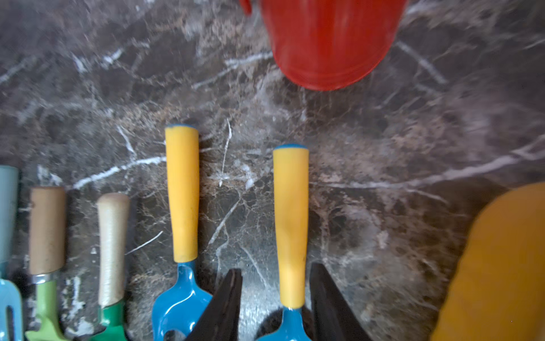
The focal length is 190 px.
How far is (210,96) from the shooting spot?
0.565 feet

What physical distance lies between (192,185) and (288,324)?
11.8 centimetres

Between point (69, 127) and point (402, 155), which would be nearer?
point (402, 155)

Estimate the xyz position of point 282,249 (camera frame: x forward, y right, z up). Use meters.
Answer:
(0.128, 0.008, -0.049)

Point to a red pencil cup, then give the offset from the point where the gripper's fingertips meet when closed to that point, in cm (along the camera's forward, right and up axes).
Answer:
[330, 44], offset (0.7, 2.7, 11.4)

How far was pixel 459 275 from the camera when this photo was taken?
0.382 ft

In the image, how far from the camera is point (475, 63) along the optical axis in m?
0.124

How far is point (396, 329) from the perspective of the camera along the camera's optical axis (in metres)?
0.126

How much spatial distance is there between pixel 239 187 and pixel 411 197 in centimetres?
12.5

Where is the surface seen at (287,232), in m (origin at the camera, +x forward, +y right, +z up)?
(0.127, 0.011, -0.038)

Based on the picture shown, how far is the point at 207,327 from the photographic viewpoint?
0.063 metres

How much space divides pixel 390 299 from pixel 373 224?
0.047 metres

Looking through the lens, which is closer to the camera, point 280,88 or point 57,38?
point 280,88

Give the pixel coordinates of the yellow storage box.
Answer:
[501,265]

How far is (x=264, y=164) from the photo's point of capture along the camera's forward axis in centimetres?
15.5

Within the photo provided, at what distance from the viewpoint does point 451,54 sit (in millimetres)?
128

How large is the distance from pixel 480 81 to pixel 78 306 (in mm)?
389

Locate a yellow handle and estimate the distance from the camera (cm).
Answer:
(290, 224), 12.7 cm

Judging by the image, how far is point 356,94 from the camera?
141 mm

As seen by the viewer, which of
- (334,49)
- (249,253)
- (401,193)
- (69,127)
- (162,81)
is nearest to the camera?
(334,49)
